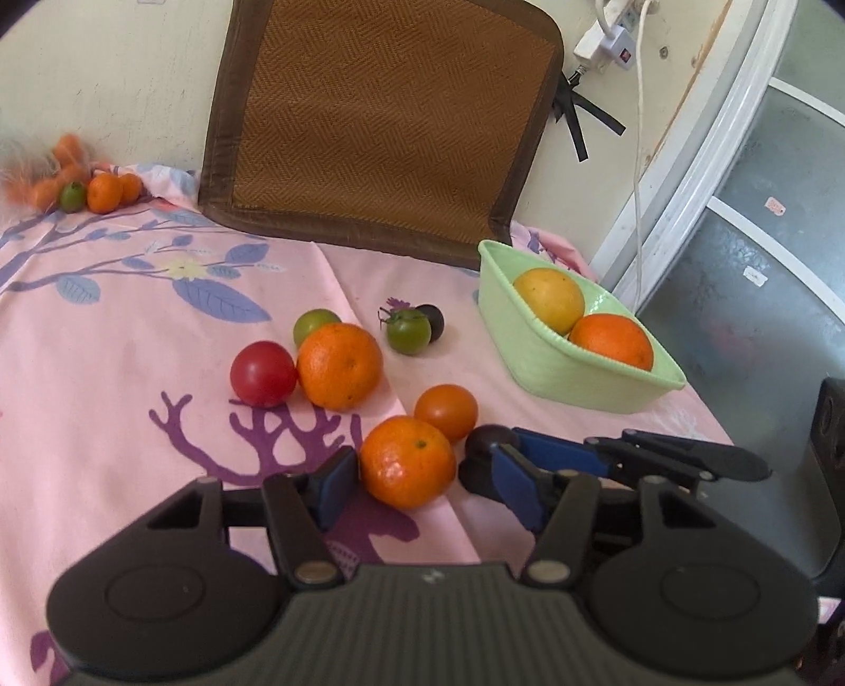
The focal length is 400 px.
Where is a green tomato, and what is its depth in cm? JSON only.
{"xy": [407, 330], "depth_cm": 23.7}
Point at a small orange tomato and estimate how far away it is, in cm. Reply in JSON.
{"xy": [446, 412], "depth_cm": 18.9}
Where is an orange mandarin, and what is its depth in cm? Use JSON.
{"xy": [407, 462], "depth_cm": 14.6}
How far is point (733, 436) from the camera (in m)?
0.472
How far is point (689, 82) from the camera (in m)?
0.450
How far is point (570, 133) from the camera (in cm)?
47.2
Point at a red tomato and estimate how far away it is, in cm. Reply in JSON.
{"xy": [262, 373], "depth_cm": 15.9}
